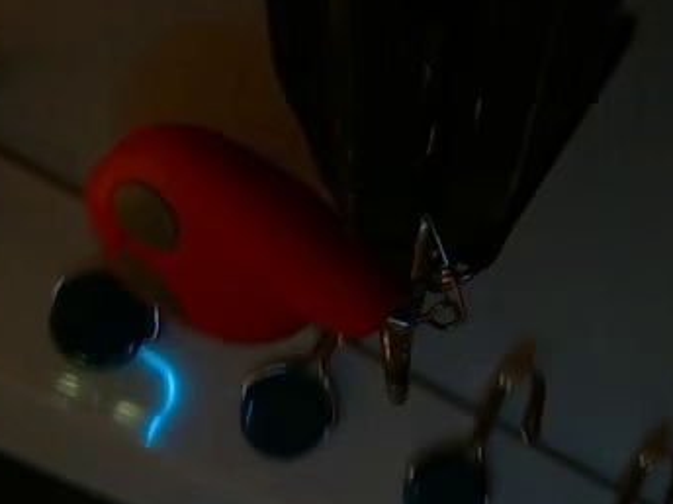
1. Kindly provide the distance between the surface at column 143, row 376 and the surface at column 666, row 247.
roughly 0.106m
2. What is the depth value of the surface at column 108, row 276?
roughly 0.137m
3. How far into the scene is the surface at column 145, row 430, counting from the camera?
roughly 0.145m
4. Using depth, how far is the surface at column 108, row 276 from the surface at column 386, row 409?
roughly 0.058m
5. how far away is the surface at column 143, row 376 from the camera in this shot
roughly 0.144m
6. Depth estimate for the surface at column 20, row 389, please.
roughly 0.141m
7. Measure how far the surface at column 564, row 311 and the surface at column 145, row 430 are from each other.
roughly 0.086m
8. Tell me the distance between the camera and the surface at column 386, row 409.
roughly 0.152m
